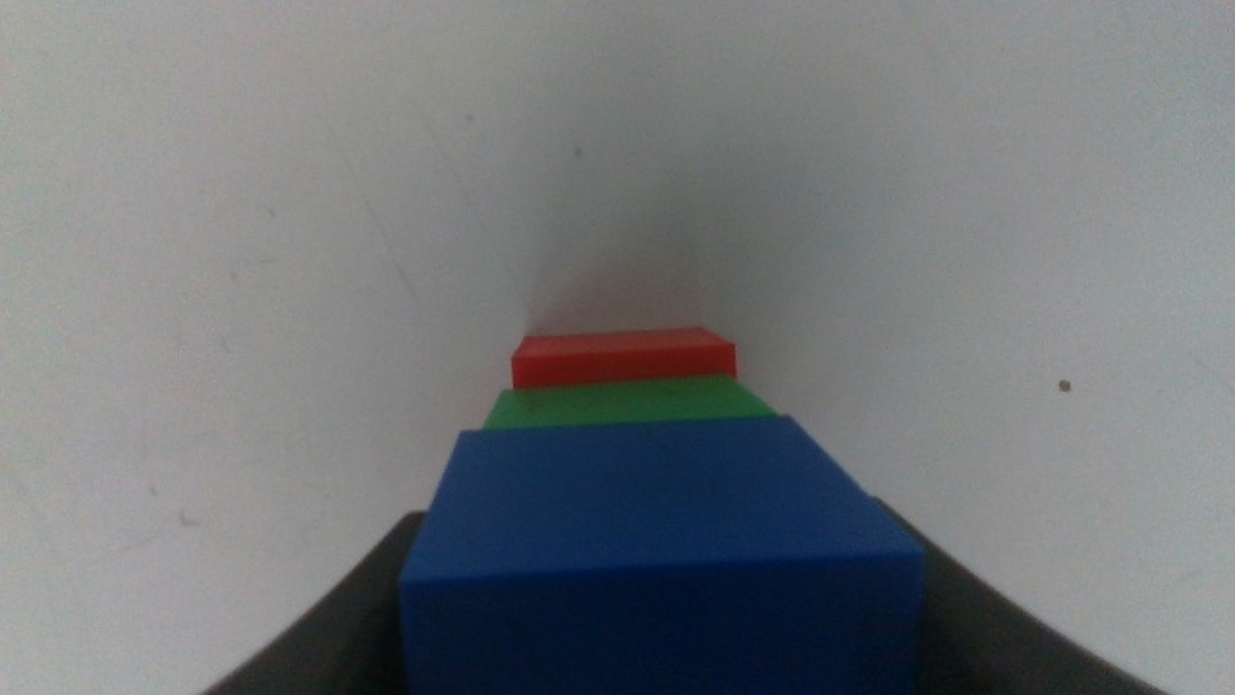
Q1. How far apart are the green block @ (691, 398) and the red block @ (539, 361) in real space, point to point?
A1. roughly 4.2 centimetres

